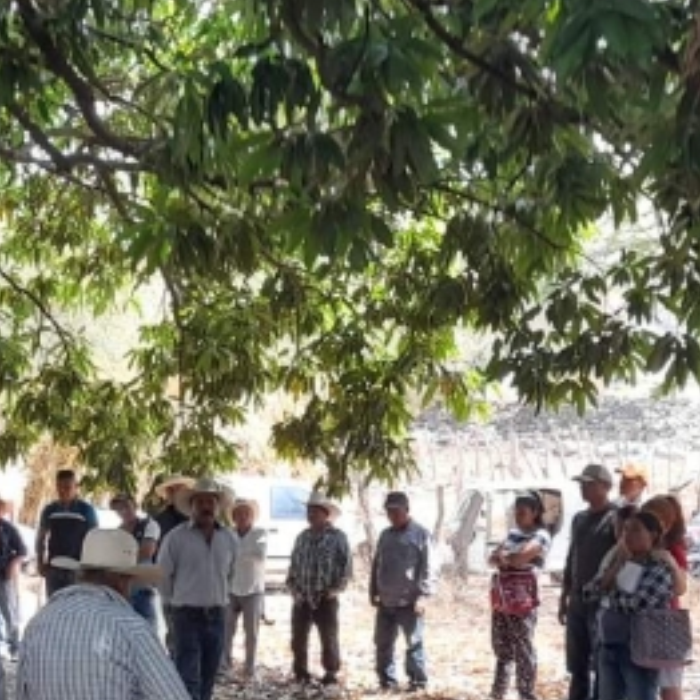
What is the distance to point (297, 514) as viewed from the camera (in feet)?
80.1

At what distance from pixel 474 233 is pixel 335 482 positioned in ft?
8.48

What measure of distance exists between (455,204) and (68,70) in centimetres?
252

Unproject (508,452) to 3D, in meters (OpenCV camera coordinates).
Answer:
(3.16, 2.09, 32.53)

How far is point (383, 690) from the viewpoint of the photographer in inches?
570

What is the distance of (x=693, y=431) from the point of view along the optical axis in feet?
134

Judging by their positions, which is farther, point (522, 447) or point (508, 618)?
point (522, 447)

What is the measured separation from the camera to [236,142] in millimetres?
6315

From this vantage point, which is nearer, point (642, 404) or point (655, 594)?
point (655, 594)

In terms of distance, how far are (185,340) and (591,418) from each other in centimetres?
2644

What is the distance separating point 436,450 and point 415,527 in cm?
1830

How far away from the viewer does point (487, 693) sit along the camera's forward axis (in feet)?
47.4

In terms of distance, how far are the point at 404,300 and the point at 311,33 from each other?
497 cm

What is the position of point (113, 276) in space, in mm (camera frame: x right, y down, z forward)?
(-1893, -589, 12797)

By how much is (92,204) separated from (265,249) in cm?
324

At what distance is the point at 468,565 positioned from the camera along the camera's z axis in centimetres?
2486

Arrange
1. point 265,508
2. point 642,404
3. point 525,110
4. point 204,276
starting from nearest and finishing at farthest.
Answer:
point 525,110, point 204,276, point 265,508, point 642,404

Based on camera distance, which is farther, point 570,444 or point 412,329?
point 570,444

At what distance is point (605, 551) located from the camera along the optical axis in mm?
11652

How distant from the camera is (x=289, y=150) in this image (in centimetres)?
604

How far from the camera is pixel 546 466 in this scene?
33.2m

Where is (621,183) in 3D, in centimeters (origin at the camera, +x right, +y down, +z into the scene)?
(125, -76, 775)

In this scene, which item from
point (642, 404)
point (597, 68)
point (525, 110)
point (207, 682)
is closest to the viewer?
point (597, 68)
